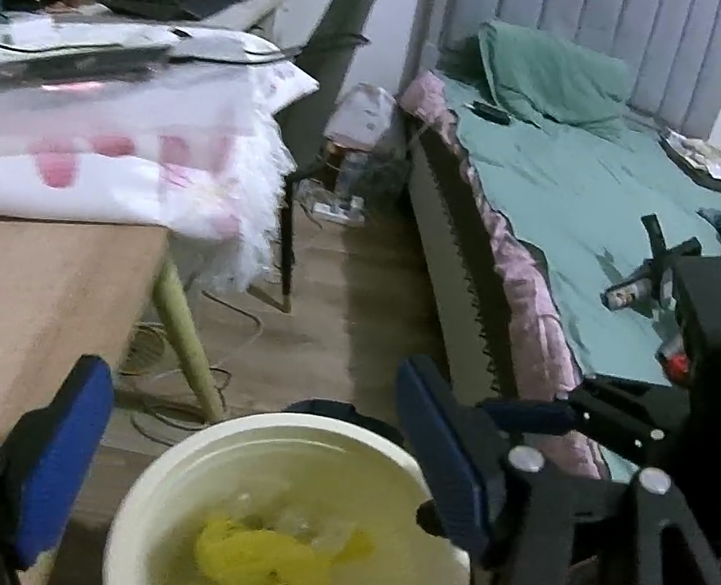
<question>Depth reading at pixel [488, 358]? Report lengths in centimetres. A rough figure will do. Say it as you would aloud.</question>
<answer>ninety centimetres</answer>
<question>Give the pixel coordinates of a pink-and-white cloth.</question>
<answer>[6, 148]</answer>
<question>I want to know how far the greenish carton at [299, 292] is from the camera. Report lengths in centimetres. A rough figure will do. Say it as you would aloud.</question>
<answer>not in view</answer>
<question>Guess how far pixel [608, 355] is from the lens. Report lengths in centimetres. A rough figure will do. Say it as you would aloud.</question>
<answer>sixty-eight centimetres</answer>
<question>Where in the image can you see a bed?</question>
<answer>[612, 203]</answer>
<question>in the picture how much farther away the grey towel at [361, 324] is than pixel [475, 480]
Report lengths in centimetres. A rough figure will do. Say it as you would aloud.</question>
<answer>grey towel not found</answer>
